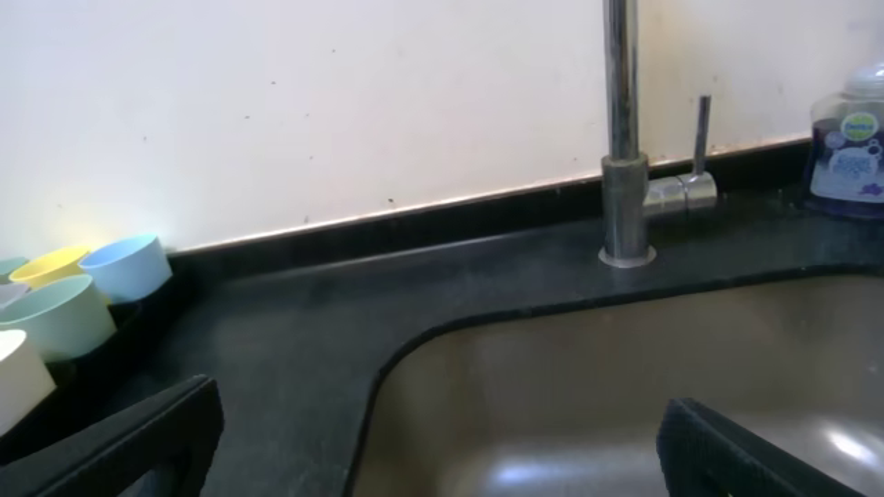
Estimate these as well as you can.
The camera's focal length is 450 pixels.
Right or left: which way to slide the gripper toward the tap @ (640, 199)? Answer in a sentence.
Relative to the gripper, the tap @ (640, 199) is on the right.
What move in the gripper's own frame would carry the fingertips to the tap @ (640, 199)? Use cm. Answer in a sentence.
The gripper should go 16.7 centimeters to the right, 6.7 centimeters down and 29.8 centimeters forward.
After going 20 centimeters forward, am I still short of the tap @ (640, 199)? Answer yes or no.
yes
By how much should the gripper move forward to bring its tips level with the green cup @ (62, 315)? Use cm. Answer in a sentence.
For the fingertips to be even with the green cup @ (62, 315), the arm must advance 24.2 centimeters.
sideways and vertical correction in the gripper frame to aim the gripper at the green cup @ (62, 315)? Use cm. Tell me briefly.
Shift 33.3 centimeters to the left and 15.6 centimeters down.
